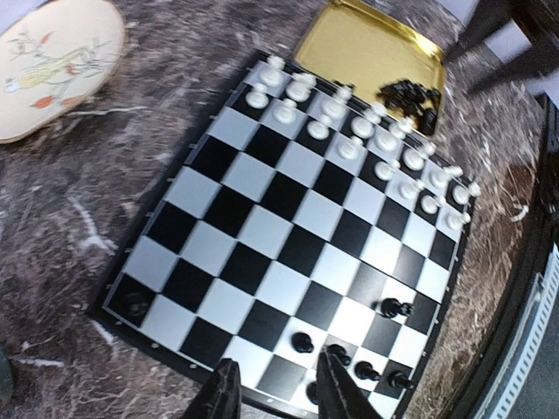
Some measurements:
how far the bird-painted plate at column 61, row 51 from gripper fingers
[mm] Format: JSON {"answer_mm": 356}
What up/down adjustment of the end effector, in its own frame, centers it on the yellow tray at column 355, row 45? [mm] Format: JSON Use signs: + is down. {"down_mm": -141}
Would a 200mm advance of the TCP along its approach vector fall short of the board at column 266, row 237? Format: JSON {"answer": false}
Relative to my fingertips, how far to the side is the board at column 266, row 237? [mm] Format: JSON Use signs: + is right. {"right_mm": -7}
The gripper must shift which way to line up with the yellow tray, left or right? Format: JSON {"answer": "right"}
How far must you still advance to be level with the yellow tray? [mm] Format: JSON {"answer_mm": 305}
